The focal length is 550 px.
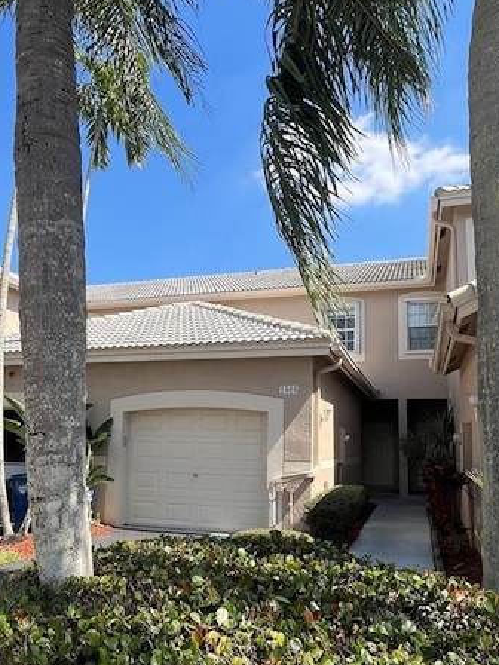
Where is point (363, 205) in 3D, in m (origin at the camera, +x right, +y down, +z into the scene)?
(0.96, -1.04, 4.69)

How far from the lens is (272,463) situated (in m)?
10.4

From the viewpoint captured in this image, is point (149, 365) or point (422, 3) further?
point (149, 365)

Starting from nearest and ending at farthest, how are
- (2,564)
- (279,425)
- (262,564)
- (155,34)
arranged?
1. (262,564)
2. (155,34)
3. (2,564)
4. (279,425)

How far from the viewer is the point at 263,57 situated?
5.15 meters

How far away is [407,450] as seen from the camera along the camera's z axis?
16.6m

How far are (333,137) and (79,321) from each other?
2526mm

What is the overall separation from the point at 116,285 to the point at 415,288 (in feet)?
45.7

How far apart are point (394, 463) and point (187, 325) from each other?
1034 cm

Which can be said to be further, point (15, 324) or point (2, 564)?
point (15, 324)

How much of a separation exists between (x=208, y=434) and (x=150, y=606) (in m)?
8.27

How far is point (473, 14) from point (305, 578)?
3.98m

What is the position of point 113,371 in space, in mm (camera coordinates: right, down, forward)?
(-3006, 934, 12117)

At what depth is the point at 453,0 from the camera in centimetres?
557

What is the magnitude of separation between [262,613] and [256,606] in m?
0.11

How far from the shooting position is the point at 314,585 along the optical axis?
348cm

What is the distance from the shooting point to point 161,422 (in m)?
11.8

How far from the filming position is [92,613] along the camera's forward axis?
9.67 feet

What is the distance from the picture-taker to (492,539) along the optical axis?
3.30 m

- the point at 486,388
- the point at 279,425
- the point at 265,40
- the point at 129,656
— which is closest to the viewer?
the point at 129,656

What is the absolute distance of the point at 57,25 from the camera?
13.3 ft

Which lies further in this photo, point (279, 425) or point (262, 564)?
point (279, 425)

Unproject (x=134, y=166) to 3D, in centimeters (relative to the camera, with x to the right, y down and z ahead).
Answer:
(-226, -319, 1111)
